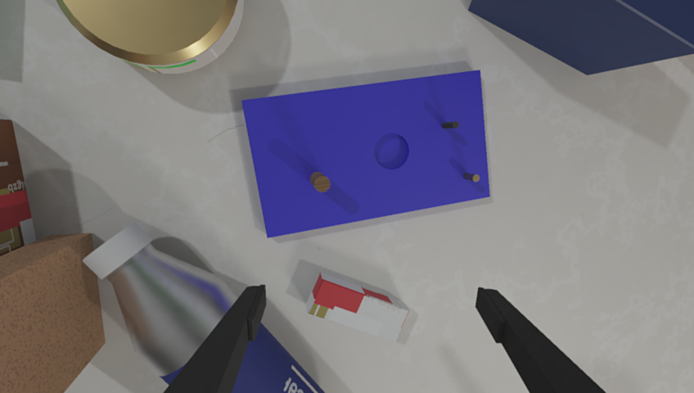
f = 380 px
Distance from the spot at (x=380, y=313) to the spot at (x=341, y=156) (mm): 104
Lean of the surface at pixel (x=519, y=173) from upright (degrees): 90
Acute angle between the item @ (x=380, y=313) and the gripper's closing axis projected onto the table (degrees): 23
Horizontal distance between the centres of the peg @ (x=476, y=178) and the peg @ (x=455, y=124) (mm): 36
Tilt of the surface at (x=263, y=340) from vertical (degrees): 17
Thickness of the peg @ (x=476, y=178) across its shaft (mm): 5
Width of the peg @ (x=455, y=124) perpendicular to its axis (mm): 4
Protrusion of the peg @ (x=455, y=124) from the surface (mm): 15
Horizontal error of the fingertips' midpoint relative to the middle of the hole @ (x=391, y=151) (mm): 58
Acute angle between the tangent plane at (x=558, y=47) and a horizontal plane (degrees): 90
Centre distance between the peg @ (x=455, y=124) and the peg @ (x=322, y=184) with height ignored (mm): 88
